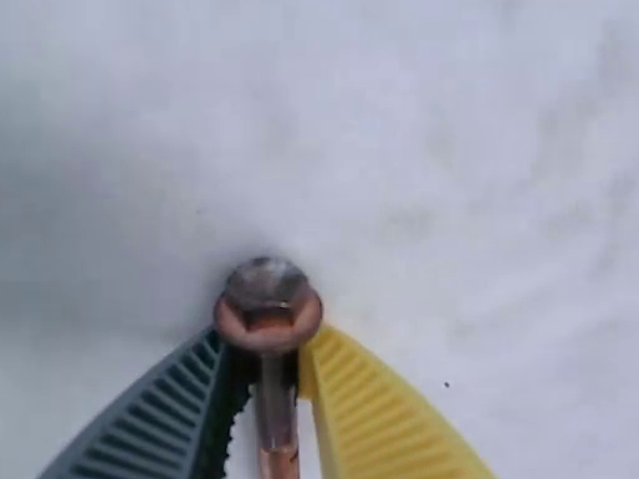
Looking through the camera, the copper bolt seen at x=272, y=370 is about 11 cm away.
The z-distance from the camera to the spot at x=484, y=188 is 10 cm.
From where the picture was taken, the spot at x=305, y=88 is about 9 cm away.
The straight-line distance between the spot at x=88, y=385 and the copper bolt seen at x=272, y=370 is 4 cm.
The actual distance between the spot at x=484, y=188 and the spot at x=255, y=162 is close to 4 cm.
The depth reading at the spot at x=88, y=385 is 12 cm.
